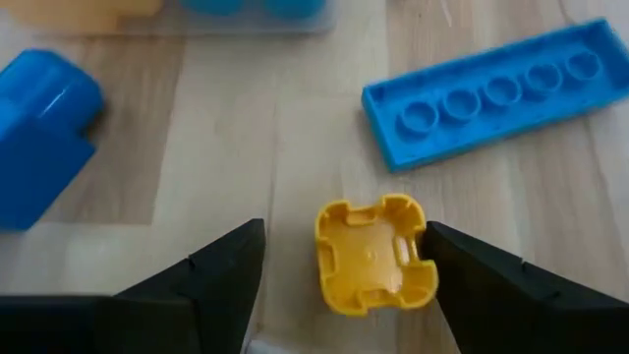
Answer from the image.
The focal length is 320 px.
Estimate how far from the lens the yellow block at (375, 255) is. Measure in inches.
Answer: Looks like 3.9 in.
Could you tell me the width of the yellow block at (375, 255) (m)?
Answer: Best guess: 0.032 m.
